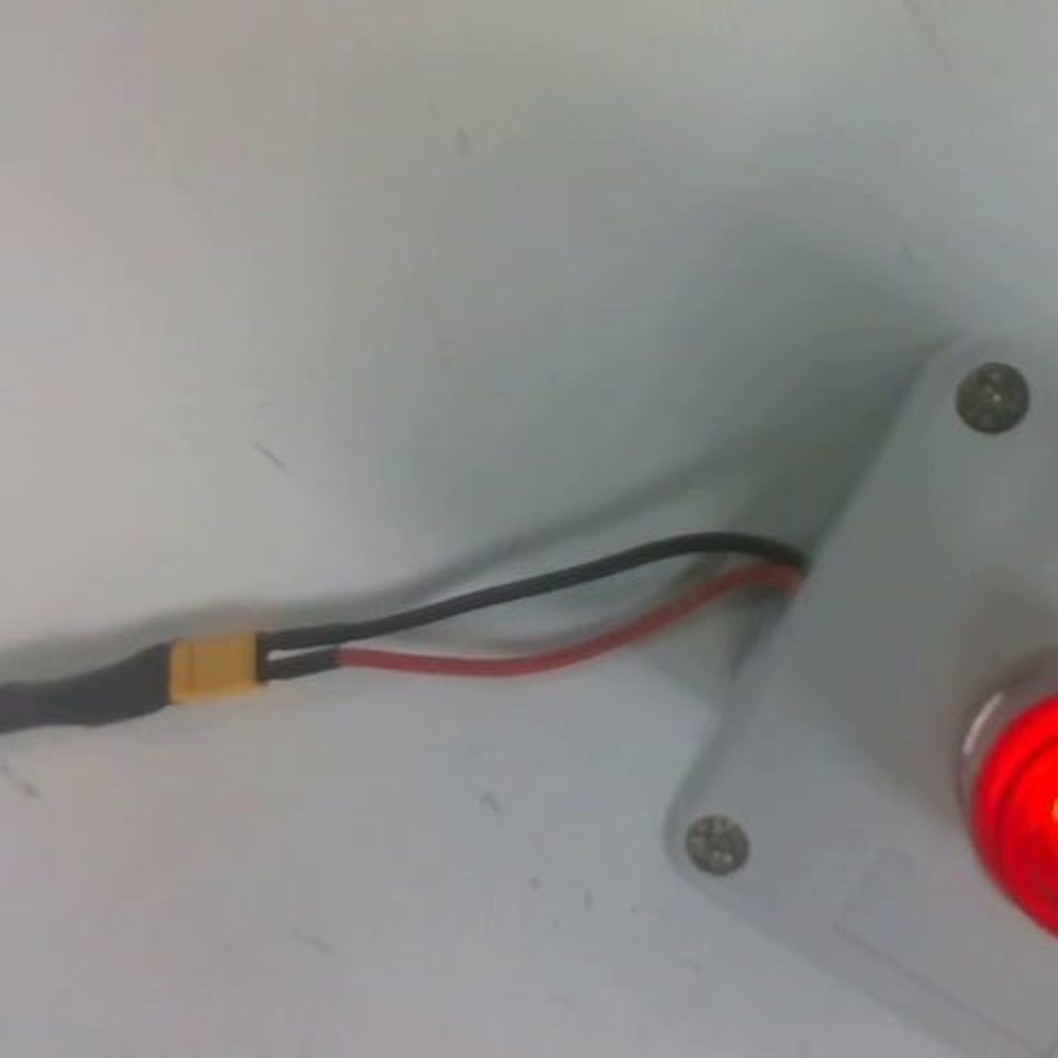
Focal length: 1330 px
Not the length, the width: how wide is the yellow connector? Measure in cm. No need to be exact.
Answer:
1 centimeter
distance camera the yellow connector
Measure in cm. No need to be exact.
Answer:
23 centimeters
